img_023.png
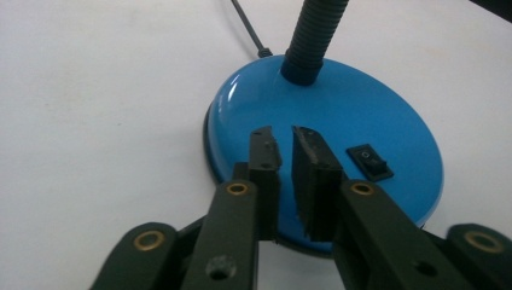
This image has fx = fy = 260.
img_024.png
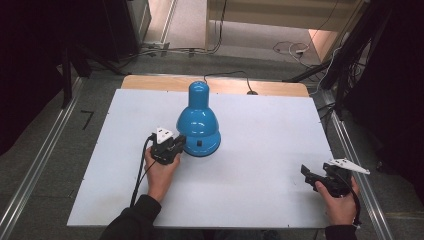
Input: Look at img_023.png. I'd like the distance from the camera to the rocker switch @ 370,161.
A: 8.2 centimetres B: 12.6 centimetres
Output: B
